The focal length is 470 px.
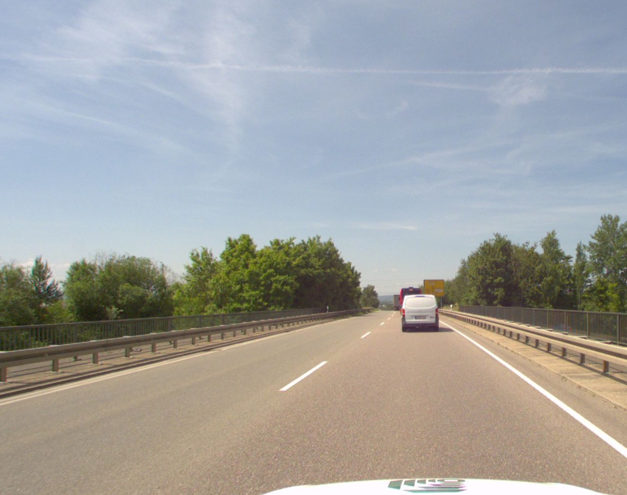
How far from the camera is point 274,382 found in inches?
368

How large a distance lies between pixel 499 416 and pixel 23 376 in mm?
10473

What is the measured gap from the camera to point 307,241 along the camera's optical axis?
202 ft

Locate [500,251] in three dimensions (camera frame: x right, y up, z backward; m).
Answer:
(21.25, -0.21, -50.61)

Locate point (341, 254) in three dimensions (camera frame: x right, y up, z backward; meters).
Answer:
(3.93, -0.79, -59.76)

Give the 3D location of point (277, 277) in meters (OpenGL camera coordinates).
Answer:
(-2.64, -2.66, -42.51)

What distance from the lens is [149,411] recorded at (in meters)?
7.34

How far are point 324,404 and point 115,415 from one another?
9.89ft

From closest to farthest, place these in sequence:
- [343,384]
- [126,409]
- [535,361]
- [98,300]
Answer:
1. [126,409]
2. [343,384]
3. [535,361]
4. [98,300]

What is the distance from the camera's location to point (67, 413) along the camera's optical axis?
789cm

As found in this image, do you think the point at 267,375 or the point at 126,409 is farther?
the point at 267,375

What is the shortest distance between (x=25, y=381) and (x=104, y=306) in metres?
54.6

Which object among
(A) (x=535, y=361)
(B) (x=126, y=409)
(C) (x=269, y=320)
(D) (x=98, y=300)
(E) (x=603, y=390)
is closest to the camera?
(E) (x=603, y=390)

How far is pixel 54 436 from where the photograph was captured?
6.39m

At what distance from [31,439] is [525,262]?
170ft

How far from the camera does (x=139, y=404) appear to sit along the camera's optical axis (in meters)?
8.06

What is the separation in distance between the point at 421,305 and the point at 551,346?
33.5ft

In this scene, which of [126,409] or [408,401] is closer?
[408,401]

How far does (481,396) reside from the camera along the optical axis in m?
6.76

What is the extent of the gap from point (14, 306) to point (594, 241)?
2600 inches

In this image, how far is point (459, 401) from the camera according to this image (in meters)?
6.61

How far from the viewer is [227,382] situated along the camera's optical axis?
9.73 metres

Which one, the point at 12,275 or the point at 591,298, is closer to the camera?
the point at 12,275
